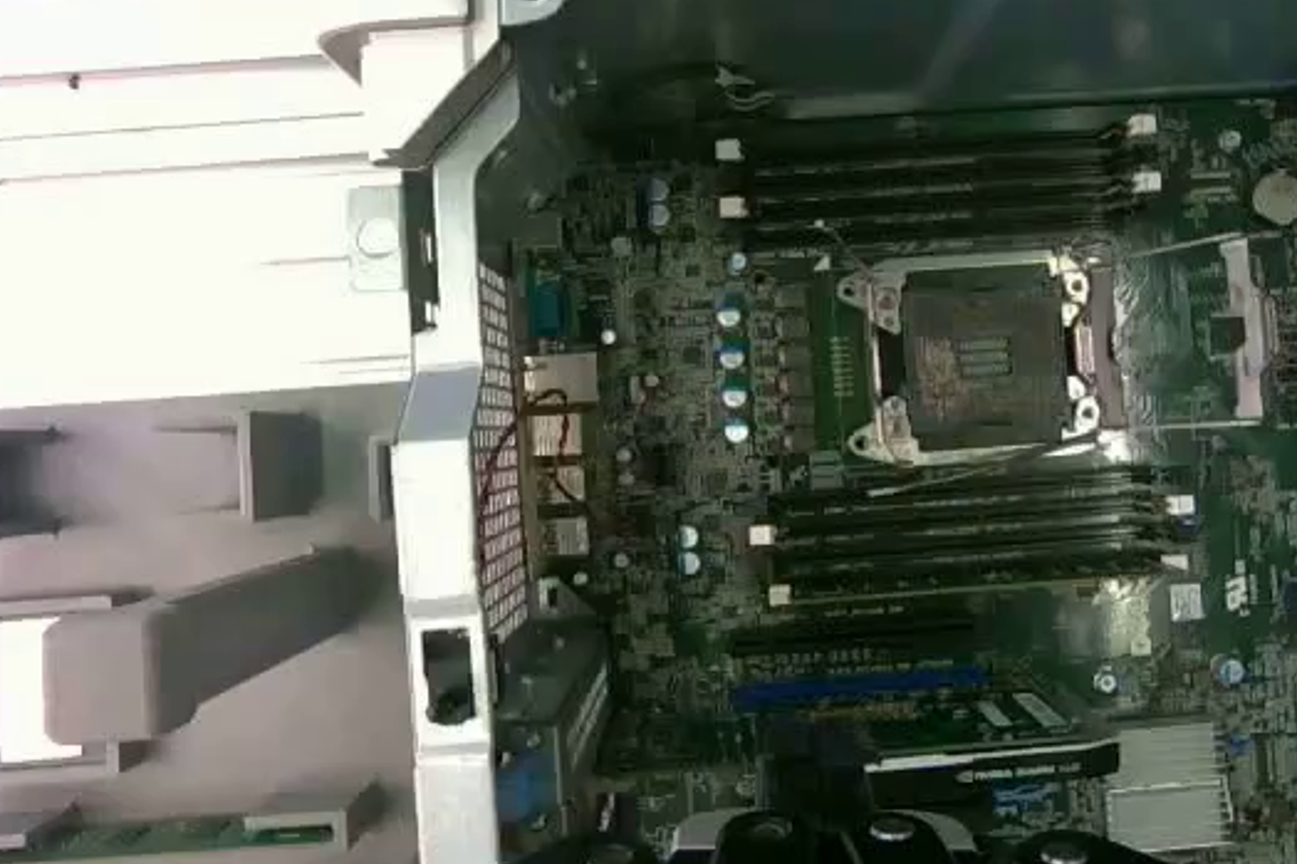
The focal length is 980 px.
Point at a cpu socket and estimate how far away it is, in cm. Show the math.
Location: (988, 365)
Edge pixels: (870, 365), (1107, 345)
Size in the image = sqrt((1107 - 870)^2 + (365 - 345)^2) = 238 px
Real size: about 8.8 cm
Distance = focal length * real size / size in the image = 980 * 8.8 / 238 = 36.2 cm
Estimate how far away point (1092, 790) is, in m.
0.355
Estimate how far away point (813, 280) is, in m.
0.361
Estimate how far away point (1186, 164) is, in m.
0.366
